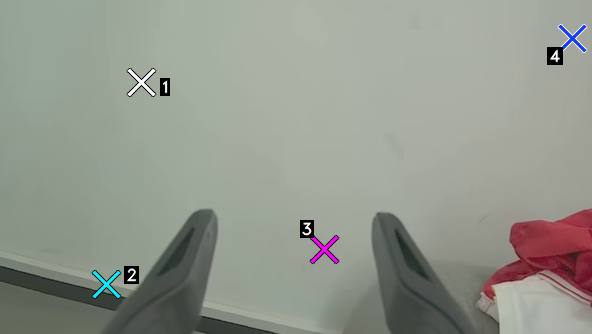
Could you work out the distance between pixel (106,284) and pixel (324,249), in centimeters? 41.6 centimetres
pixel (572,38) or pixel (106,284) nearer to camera Pixel (572,38)
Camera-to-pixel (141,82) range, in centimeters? 59.8 centimetres
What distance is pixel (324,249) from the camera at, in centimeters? 65.6 centimetres
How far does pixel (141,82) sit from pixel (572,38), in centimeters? 59.5 centimetres
